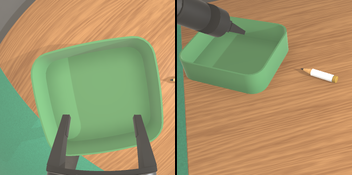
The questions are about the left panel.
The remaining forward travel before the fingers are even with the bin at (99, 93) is 0.083m.
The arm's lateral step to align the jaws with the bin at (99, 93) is 0.005m to the left.
